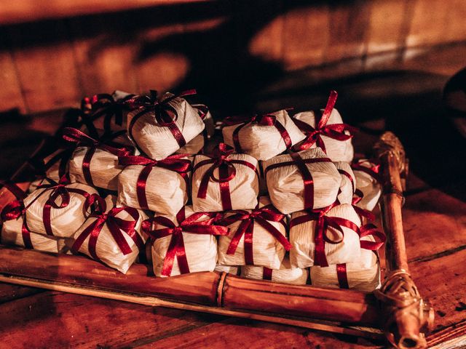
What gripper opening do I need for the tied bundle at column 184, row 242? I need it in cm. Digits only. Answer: 5.7
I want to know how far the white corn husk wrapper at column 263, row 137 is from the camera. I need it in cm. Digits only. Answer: 45.1
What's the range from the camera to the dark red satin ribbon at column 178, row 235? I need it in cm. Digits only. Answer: 43.8
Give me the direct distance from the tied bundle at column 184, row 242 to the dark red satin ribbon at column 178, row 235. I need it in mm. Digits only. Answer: 7
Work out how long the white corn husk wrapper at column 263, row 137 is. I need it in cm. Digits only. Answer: 6.0
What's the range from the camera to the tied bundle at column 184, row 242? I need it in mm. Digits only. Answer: 436
